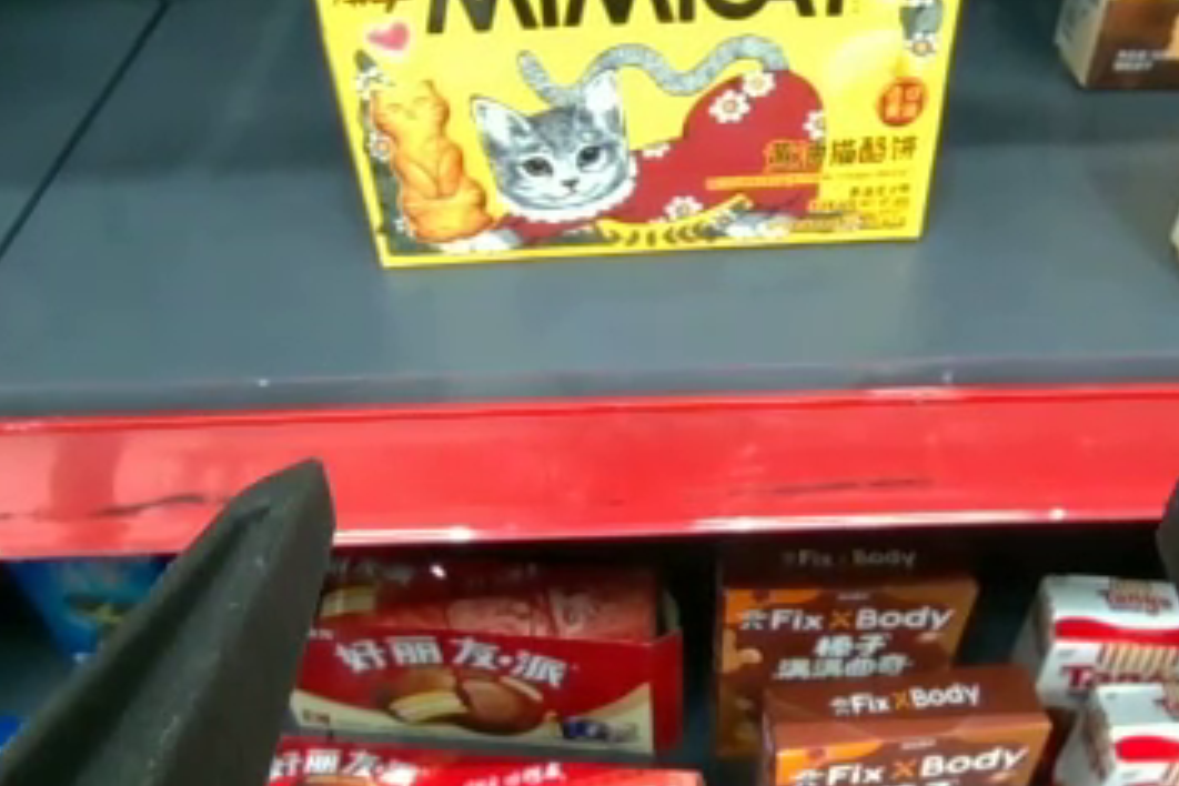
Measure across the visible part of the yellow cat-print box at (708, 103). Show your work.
Actual span ~ 18.6 cm
Edge pixels: (338, 103), (944, 103)
Span in pixels = 944 - 338 = 606 px
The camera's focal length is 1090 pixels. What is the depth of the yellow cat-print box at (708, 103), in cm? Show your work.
Distance from the camera = focal length * actual span / span in pixels = 1090 * 18.6 / 606 = 33.5 cm
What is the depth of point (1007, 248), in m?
0.38
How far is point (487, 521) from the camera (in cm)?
33.3
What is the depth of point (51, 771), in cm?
7.8
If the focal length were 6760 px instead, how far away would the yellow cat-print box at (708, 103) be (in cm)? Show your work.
Distance from the camera = focal length * actual span / span in pixels = 6760 * 18.6 / 606 = 207.5 cm
